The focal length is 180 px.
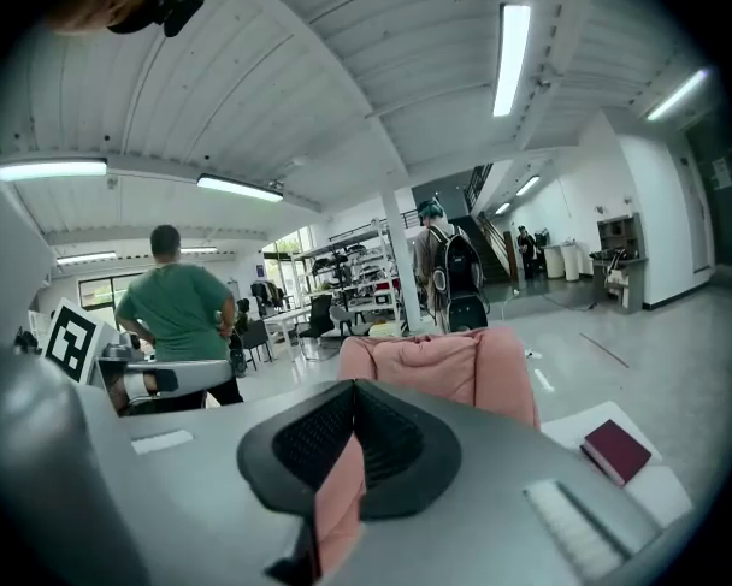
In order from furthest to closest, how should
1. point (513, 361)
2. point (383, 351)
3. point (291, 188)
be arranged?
point (291, 188), point (383, 351), point (513, 361)

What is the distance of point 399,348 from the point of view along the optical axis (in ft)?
2.049

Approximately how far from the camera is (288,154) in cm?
171.5

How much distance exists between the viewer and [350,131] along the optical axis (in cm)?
160.1

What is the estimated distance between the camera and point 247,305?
2348 mm

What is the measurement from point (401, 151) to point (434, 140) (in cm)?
46.1

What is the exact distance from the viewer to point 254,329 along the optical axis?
2382mm

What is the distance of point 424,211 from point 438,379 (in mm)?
1254

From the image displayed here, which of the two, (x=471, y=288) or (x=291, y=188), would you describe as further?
(x=291, y=188)

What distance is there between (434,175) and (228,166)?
2.839 m

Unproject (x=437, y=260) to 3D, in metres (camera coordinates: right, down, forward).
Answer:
(0.504, -0.228, 1.227)

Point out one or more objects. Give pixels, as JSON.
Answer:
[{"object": "dark red book", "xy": [618, 449]}]

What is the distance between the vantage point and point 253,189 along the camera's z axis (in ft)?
5.668

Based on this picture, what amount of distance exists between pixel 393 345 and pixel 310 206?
316.9 centimetres

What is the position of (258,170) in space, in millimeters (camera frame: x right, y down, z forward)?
(-1321, -1529, 1793)

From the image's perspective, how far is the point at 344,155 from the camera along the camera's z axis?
201.0 cm

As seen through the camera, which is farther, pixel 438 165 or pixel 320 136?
pixel 438 165

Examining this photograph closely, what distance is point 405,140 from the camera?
6.180ft
